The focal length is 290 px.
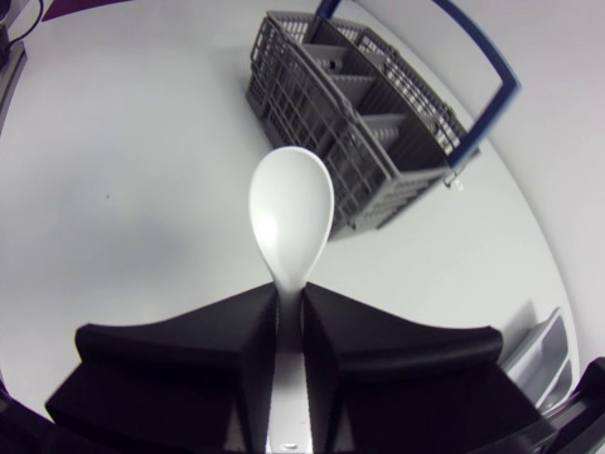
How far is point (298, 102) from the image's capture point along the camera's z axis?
24.4 cm

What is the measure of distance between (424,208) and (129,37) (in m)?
0.508

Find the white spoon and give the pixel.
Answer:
(294,208)

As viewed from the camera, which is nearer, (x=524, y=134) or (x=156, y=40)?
(x=156, y=40)

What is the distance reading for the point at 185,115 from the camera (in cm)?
28.3

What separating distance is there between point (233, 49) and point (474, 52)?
1.843 feet

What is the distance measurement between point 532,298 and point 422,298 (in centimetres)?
29.2

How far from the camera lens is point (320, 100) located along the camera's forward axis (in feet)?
0.711

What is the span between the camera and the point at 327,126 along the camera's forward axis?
22.0 cm

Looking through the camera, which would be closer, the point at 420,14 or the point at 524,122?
the point at 524,122

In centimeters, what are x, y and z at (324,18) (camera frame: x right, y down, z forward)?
(2.7, -23.5, 26.1)

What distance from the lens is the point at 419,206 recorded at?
349mm

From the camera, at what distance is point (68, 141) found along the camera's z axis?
0.217 m

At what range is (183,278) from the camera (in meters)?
0.214

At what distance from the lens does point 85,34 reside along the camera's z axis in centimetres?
28.6

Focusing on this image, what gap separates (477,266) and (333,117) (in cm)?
29.4

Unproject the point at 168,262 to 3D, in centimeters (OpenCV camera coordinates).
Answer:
(-10.9, 3.0, 21.4)

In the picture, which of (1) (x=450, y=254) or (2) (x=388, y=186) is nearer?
(2) (x=388, y=186)
